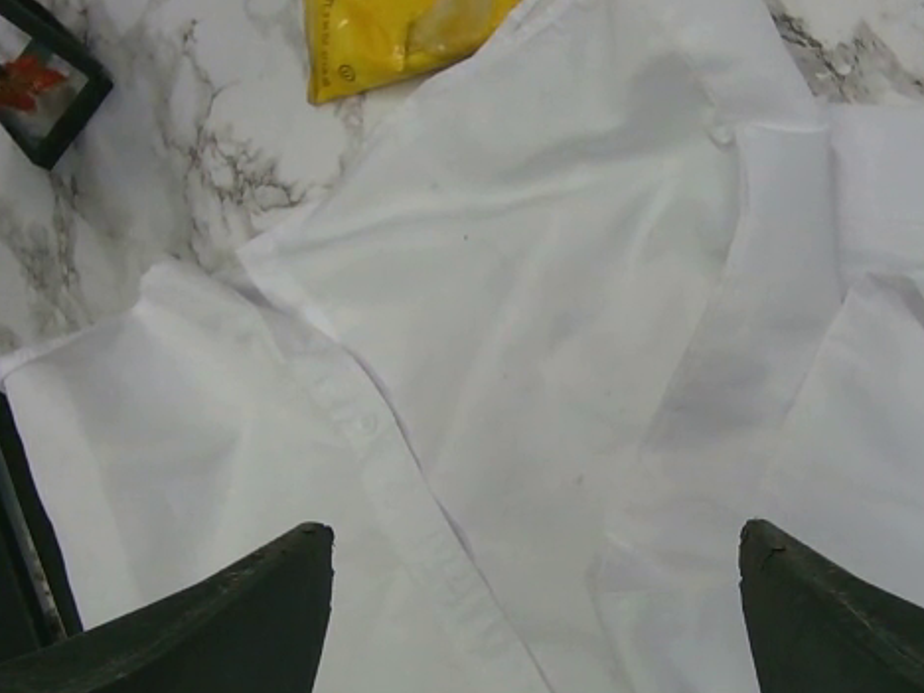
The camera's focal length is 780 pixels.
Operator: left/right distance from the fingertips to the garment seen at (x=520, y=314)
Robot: Left 0.013 m
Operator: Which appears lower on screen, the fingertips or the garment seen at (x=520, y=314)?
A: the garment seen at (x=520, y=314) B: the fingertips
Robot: B
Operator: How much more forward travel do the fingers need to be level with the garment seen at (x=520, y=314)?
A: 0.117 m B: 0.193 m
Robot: B
